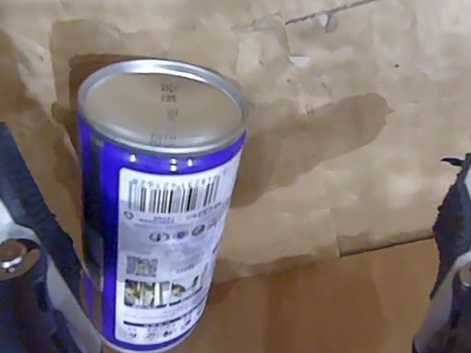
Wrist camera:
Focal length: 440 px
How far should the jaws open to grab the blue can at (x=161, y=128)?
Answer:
Approx. 4.0 cm
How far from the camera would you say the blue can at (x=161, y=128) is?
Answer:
Approx. 10.8 cm
